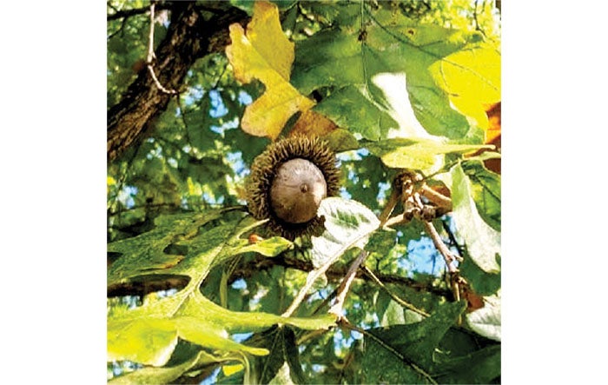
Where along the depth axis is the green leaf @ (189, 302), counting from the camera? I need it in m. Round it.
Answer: 0.56 metres
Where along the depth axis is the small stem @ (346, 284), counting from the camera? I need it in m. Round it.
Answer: 0.57 metres
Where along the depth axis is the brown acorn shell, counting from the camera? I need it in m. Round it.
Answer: 0.58 metres
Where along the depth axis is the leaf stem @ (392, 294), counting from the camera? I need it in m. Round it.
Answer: 0.57 metres
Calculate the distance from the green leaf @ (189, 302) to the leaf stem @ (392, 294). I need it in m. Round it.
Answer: 0.08 metres
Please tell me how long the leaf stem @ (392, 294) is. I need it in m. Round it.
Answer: 0.03 metres
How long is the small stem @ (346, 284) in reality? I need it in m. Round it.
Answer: 0.03 metres
